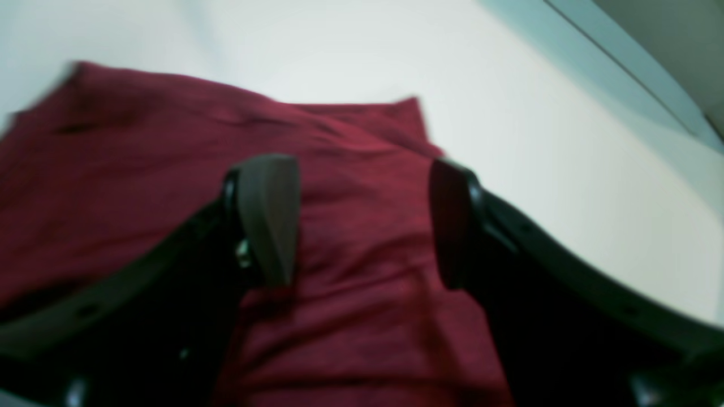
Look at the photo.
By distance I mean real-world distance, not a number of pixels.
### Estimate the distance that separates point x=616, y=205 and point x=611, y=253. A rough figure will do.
About 5 centimetres apart.

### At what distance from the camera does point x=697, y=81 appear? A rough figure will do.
Close to 34 centimetres.

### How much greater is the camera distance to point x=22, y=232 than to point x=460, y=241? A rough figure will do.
It's 4 centimetres farther away.

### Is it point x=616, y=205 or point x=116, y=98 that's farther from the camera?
My answer is point x=616, y=205.

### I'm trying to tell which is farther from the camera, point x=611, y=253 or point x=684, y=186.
Farther: point x=684, y=186

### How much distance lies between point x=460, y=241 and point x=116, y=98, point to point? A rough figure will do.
They're about 18 centimetres apart.

